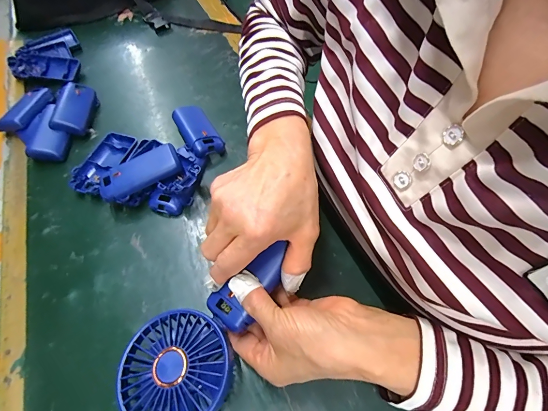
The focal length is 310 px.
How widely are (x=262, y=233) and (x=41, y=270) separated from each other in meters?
0.264

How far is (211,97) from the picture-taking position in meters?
0.464

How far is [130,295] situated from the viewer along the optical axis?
0.997ft

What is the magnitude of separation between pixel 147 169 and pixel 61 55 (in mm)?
360

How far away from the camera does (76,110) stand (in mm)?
430

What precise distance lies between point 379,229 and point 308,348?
99 mm

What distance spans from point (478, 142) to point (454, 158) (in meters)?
0.015

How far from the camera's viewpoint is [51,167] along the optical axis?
1.312 ft

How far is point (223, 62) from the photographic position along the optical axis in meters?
0.508

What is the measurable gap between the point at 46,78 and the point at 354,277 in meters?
0.558

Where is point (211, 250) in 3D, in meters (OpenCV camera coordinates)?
(-0.049, 0.035, 0.238)

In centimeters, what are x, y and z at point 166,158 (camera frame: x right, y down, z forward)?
(-12.3, -5.4, 34.9)

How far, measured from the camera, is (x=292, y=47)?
309mm

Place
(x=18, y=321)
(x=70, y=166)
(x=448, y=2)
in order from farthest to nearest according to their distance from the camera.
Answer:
1. (x=70, y=166)
2. (x=18, y=321)
3. (x=448, y=2)

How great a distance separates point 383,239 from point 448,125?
0.088 meters

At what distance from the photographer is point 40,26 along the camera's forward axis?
58.5 cm

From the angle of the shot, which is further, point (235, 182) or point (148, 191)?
point (148, 191)

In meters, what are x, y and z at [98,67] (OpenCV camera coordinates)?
(-0.308, -0.241, 0.530)

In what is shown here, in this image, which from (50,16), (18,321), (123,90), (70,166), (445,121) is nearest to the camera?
(445,121)

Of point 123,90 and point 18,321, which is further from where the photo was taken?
point 123,90

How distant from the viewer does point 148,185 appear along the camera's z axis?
0.343 metres

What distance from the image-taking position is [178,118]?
416 mm
